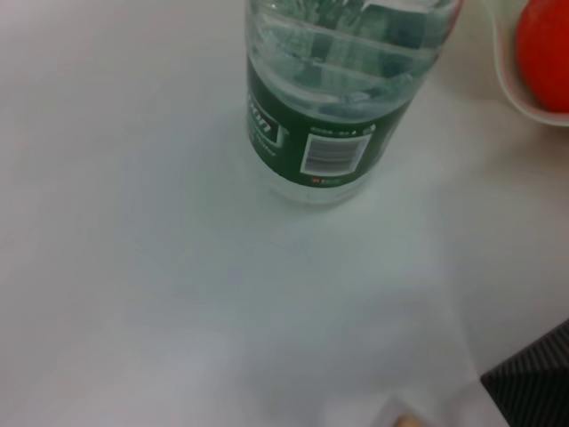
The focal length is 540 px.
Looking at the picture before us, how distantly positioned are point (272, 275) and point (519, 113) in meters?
0.146

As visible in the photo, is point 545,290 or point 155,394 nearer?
point 155,394

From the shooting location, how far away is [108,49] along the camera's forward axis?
0.260 metres

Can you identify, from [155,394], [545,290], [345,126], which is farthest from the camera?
[545,290]

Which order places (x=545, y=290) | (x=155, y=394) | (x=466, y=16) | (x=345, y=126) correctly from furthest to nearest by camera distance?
(x=466, y=16)
(x=545, y=290)
(x=155, y=394)
(x=345, y=126)

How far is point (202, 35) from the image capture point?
267mm

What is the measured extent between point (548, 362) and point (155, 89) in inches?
7.97

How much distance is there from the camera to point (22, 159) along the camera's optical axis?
239mm

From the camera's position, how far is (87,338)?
0.216 m

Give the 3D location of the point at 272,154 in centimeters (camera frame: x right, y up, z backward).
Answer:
(-0.7, 2.3, -20.0)

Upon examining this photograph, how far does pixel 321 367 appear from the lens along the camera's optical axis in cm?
22.0

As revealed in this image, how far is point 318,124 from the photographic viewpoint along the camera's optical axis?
168mm

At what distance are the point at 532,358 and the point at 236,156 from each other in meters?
0.149

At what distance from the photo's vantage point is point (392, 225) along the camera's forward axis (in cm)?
24.2

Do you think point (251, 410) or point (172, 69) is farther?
point (172, 69)

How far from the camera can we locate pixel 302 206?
0.242m

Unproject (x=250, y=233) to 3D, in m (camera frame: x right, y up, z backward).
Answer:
(-0.018, -0.008, -0.236)

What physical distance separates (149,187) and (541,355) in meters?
0.175

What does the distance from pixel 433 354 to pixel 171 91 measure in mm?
167

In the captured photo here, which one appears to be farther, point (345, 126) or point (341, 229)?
point (341, 229)

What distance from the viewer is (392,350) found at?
224 millimetres

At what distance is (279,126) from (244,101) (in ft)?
0.274

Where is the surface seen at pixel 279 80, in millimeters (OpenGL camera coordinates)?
(-3, 39, -158)
